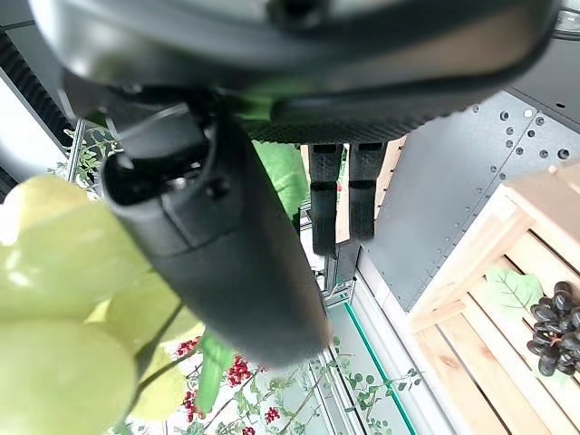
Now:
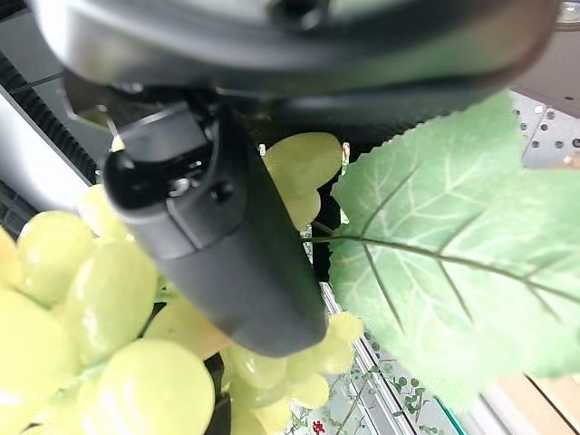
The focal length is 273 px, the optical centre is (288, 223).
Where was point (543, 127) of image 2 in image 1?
[530, 133]
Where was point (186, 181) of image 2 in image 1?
moved
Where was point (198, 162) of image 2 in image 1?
moved
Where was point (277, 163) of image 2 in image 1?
moved
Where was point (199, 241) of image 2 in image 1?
moved
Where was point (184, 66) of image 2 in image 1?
on the gripper
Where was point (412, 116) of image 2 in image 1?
on the gripper
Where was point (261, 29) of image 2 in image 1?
moved
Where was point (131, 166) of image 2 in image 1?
on the gripper
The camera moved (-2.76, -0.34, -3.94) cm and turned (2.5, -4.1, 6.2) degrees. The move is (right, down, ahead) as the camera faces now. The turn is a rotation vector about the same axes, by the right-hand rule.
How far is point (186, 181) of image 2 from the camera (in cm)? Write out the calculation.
In image 1: it moved, so can't triangulate
Depth by eye: about 5.5 cm
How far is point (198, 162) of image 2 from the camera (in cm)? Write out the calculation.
In image 1: it moved, so can't triangulate
Depth by eye: about 5.6 cm
